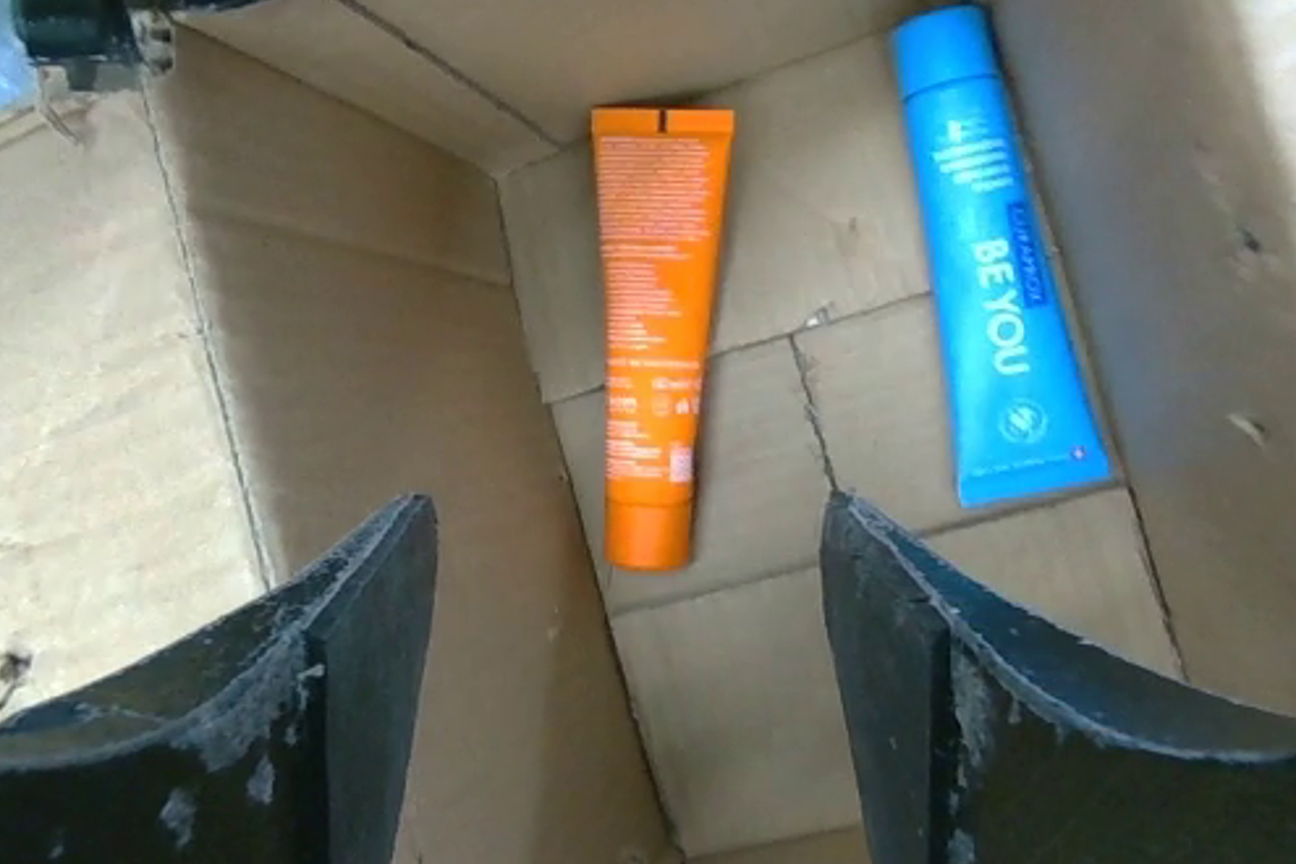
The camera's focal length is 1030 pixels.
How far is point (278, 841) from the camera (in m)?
0.081
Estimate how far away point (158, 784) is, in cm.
6.1
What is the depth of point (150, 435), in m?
0.199
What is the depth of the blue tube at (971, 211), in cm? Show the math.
Physical size: about 14.5 cm
Edges: (926, 13), (1037, 493)
Size in the image = sqrt((1037 - 926)^2 + (493 - 13)^2) = 493 px
Depth = focal length * physical size / size in the image = 1030 * 14.5 / 493 = 30.3 cm
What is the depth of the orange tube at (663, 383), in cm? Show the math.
Physical size: about 14.2 cm
Edges: (663, 111), (663, 569)
Size in the image = 569 - 111 = 458 px
Depth = focal length * physical size / size in the image = 1030 * 14.2 / 458 = 31.9 cm
